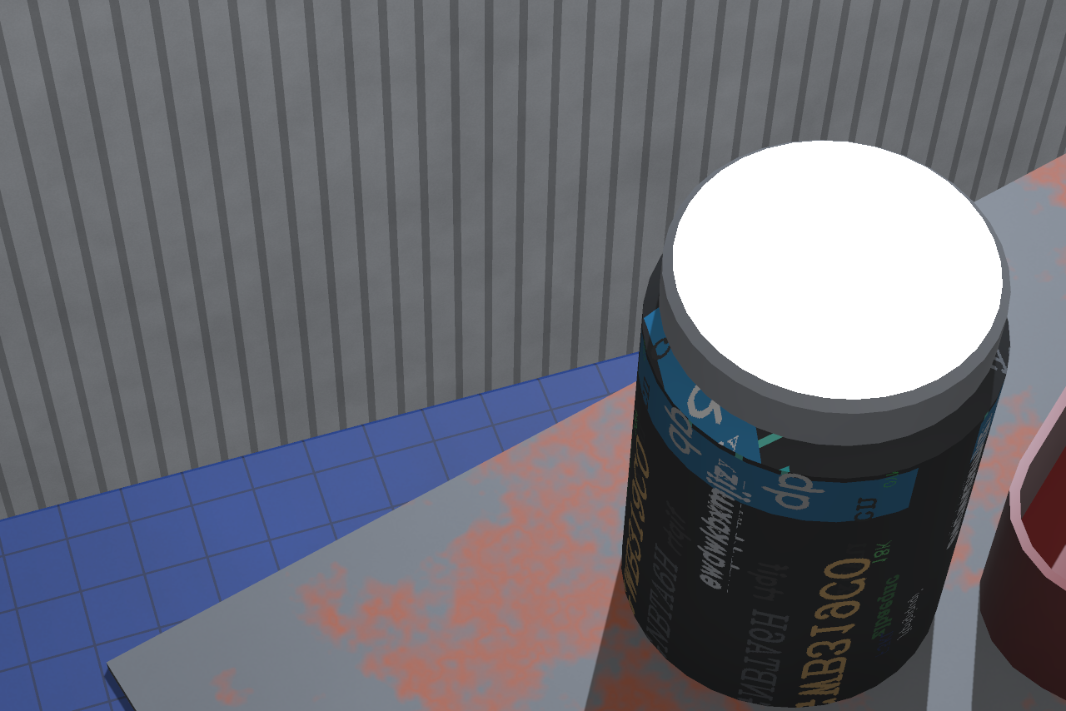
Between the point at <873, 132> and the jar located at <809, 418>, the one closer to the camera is the jar located at <809, 418>.
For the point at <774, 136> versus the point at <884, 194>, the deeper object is the point at <774, 136>.
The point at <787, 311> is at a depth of 481 millimeters.
